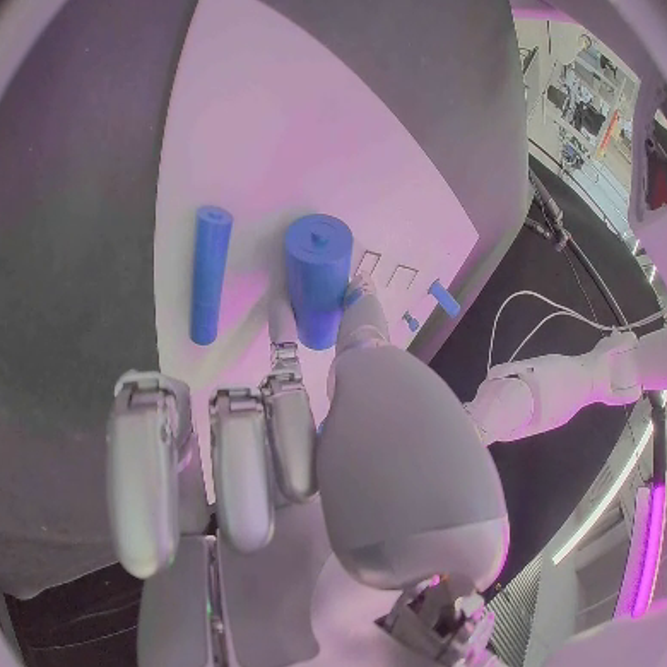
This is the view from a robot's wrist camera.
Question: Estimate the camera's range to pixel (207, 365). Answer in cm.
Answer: 13.2 centimetres

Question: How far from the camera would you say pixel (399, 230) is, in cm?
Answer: 17.5 centimetres

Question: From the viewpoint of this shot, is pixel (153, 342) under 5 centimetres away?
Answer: no

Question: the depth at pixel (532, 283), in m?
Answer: 0.571 metres

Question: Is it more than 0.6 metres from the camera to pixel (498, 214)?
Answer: no

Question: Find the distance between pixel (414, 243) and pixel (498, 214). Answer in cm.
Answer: 27.0 centimetres

